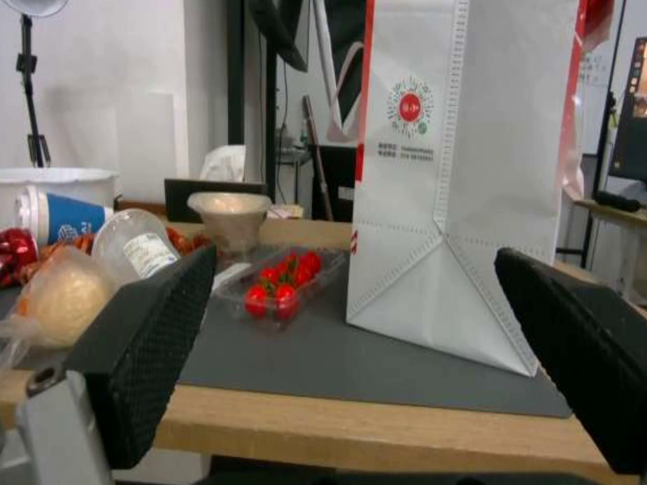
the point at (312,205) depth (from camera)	287.3 cm
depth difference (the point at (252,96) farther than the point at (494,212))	86.4 cm
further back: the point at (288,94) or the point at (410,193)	The point at (288,94)
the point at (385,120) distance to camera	34.0 cm
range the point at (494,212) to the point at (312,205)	258.5 cm
